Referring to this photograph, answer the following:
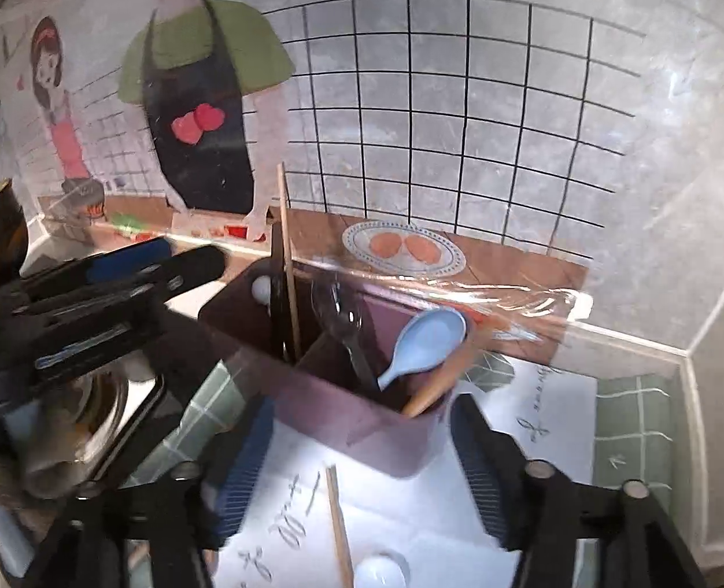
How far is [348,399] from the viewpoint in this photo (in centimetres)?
19.9

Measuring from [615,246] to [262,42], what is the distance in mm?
329

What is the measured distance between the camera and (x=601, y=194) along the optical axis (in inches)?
8.28

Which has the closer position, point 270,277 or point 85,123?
point 270,277

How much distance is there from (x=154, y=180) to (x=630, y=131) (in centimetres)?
50.9

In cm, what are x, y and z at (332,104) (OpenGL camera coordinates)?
(-2.3, 15.1, -25.5)

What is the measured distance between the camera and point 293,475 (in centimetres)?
25.5

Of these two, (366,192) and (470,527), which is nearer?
(470,527)

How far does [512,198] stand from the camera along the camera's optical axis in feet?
0.809

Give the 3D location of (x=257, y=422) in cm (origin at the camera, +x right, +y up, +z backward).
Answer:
(-3.1, -3.8, -9.8)

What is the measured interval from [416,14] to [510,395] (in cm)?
32.0

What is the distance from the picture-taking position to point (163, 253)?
190mm

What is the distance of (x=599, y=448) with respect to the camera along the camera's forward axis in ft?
0.791

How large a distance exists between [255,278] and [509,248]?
0.698 ft

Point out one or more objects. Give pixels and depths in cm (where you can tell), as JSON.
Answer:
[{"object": "light blue spoon", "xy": [424, 346], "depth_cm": 23.7}, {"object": "clear plastic spoon", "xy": [343, 320]}, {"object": "white spoon", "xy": [379, 585], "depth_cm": 18.6}, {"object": "purple utensil holder", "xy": [340, 377]}]

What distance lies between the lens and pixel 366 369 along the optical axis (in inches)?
9.88

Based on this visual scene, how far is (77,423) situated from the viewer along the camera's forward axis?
252mm

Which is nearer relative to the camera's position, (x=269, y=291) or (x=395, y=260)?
(x=269, y=291)
